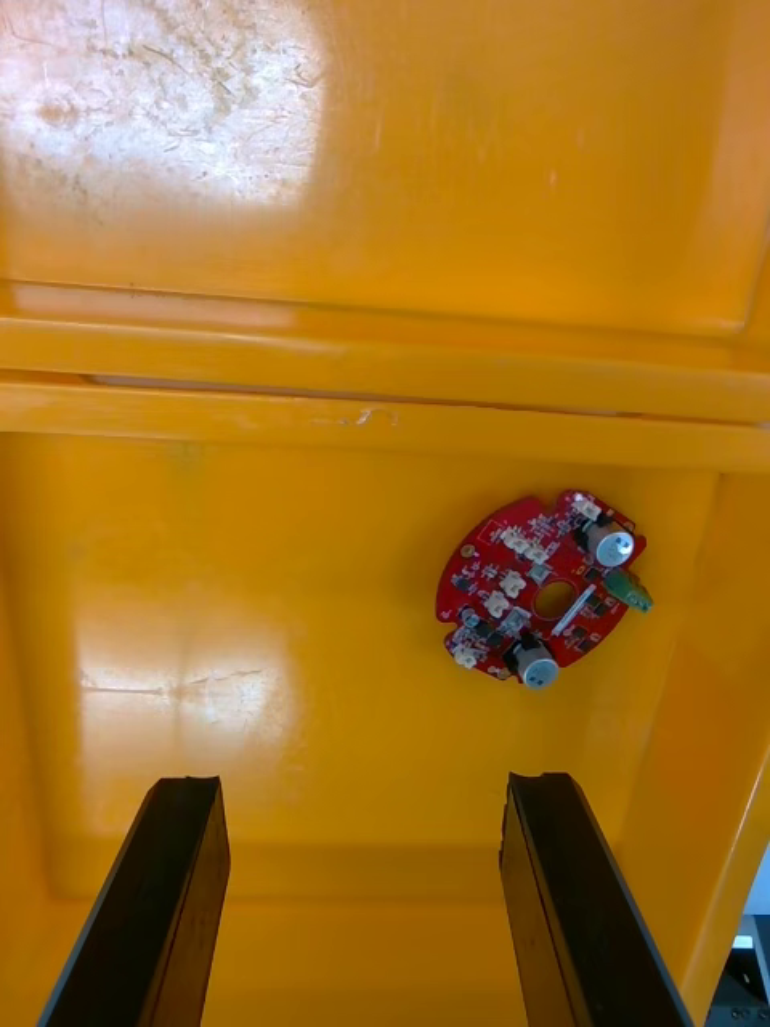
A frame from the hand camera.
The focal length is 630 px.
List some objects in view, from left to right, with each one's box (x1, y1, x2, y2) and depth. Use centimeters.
yellow plastic bin: [0, 0, 770, 1027]; 23.2 cm
red circuit board: [436, 489, 646, 679]; 26.2 cm

